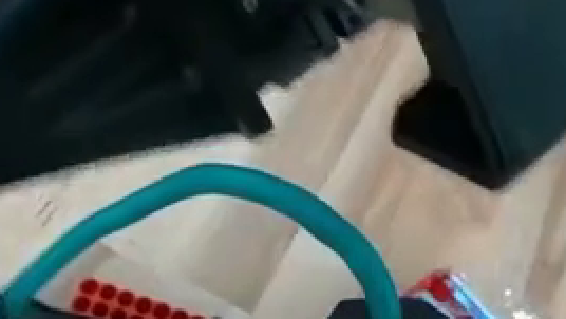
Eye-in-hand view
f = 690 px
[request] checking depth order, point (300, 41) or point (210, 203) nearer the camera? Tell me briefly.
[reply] Closer: point (300, 41)
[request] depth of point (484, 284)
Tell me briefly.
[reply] Depth: 336 mm.
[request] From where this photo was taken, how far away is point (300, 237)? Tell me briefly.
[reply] Maybe 333 mm.
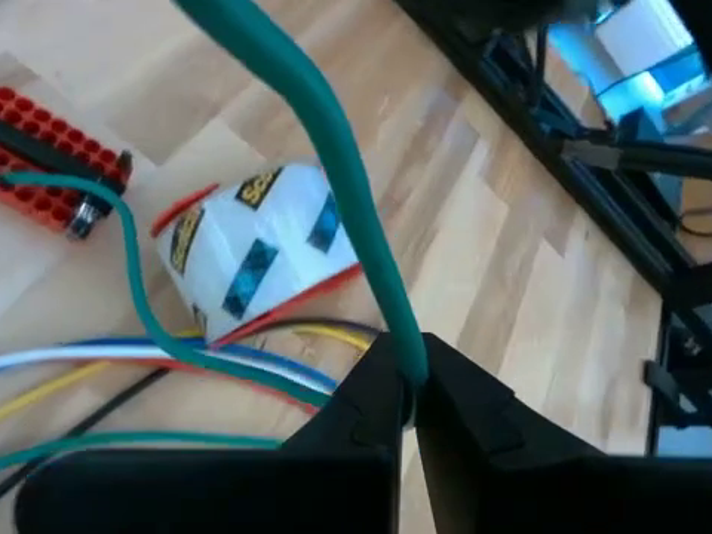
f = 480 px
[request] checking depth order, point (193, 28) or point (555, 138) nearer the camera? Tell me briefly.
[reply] Closer: point (193, 28)
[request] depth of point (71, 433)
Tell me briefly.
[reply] Depth: 201 mm.
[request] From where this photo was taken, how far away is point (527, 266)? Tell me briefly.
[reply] Maybe 412 mm.
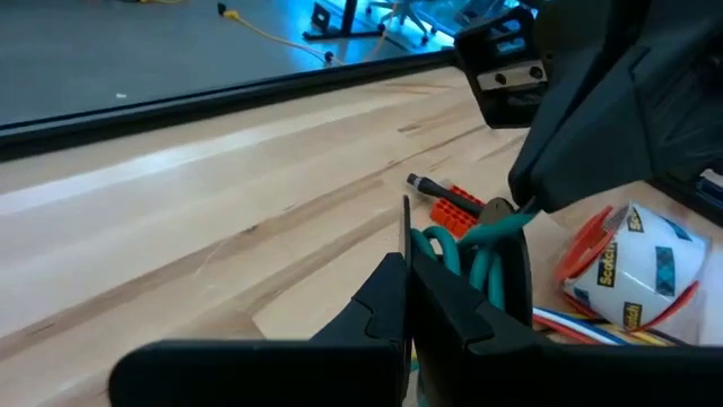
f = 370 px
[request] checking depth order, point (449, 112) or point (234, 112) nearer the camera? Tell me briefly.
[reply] Closer: point (234, 112)
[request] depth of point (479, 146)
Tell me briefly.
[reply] Depth: 457 mm.
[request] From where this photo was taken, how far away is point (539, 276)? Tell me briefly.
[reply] Maybe 316 mm.
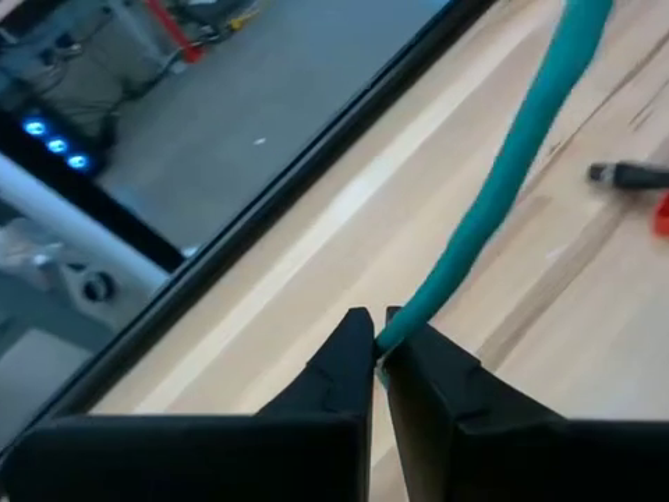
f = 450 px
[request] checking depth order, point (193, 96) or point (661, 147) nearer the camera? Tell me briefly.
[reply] Closer: point (661, 147)
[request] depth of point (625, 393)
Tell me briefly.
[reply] Depth: 193 mm.
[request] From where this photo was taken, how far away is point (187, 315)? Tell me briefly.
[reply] Maybe 338 mm.
